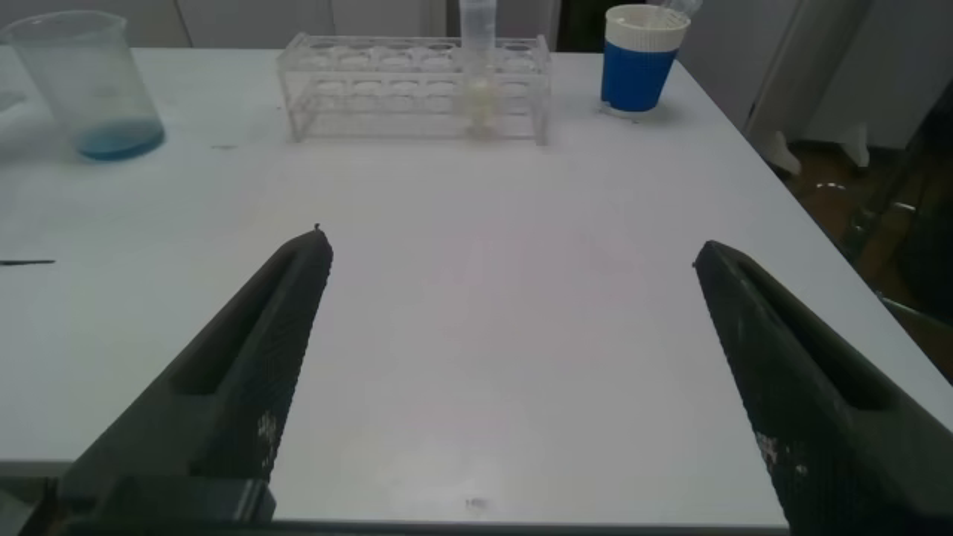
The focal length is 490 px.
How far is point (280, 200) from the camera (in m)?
0.38
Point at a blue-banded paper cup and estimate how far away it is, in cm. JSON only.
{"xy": [641, 45], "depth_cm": 44.2}
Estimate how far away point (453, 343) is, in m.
0.28
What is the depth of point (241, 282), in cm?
31.4
